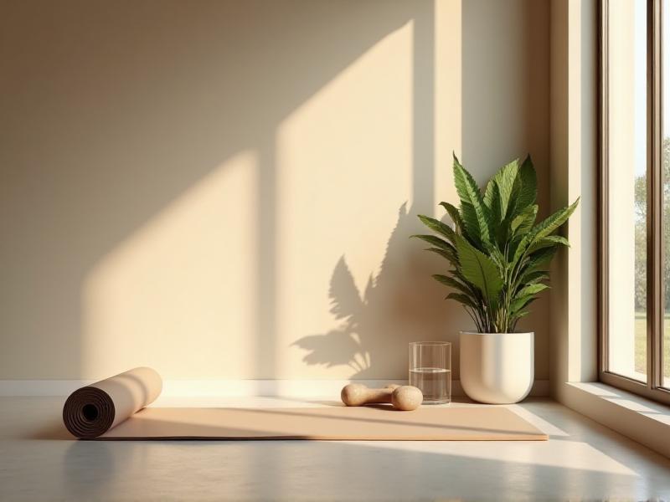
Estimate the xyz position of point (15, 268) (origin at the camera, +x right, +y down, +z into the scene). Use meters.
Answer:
(-1.44, 0.08, 3.30)

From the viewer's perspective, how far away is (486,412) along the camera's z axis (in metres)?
2.73

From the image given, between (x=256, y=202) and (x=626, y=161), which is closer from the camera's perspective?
(x=626, y=161)

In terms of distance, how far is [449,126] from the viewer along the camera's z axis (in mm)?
3309

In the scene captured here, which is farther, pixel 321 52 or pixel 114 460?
pixel 321 52

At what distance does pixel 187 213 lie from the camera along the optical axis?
331 cm

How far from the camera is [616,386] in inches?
108

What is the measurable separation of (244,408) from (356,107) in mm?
1430

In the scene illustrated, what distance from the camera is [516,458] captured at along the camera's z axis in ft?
6.66

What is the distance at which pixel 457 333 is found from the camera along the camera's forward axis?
325 centimetres

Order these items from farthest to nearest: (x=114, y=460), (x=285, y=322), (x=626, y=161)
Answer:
(x=285, y=322), (x=626, y=161), (x=114, y=460)

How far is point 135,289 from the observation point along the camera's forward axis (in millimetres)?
3293

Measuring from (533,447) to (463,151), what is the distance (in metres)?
1.53

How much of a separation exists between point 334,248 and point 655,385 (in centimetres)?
146

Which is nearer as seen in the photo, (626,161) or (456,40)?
(626,161)

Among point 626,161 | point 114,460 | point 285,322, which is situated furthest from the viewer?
point 285,322

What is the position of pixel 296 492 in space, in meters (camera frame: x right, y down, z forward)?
(-0.09, 0.55, 1.68)

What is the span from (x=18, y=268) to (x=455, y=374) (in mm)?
2020

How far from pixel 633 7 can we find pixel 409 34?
0.99 metres

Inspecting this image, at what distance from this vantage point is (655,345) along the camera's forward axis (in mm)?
2357

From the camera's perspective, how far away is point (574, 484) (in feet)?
5.72

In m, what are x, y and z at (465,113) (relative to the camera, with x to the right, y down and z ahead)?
(0.59, -0.62, 3.31)

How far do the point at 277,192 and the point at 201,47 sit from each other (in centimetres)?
76
